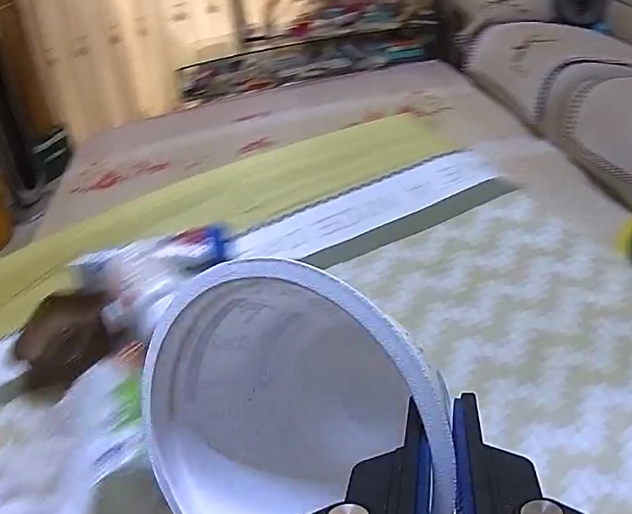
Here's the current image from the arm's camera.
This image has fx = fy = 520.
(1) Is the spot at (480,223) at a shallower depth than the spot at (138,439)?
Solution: no
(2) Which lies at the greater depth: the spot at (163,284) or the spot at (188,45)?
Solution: the spot at (188,45)
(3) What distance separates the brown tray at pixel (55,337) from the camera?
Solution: 12.6 in
